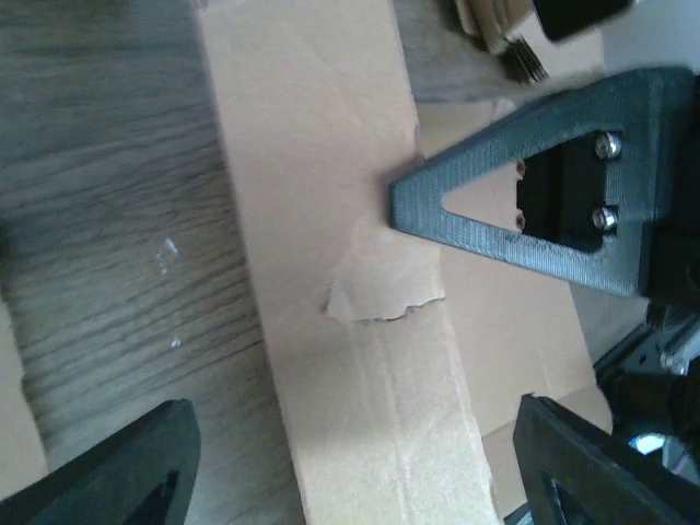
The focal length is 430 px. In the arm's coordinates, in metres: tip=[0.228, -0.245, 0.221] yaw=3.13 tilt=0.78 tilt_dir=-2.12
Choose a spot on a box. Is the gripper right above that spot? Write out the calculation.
Box: at (409, 343)
Going straight down, the gripper lands at: (301, 406)
Offset right in the image ~ 0.032 m
Offset up in the image ~ 0.018 m
Image right, in the arm's axes = (cos(yaw), sin(yaw)) = (cos(3.13), sin(3.13)) = (-1.000, 0.012)
Image up, in the arm's axes = (-sin(yaw), cos(yaw)) = (-0.012, -1.000)
Move = offset right * image right + offset up * image up = 0.032 * (-1.000, 0.012) + 0.018 * (-0.012, -1.000) = (-0.032, -0.018) m
New position = tip + move = (0.228, -0.245) + (-0.032, -0.018) = (0.196, -0.263) m
Length of the move = sqrt((-0.032)**2 + (-0.018)**2) = 0.037 m
Lined up (within 0.02 m)? 0.037 >= 0.02, so no
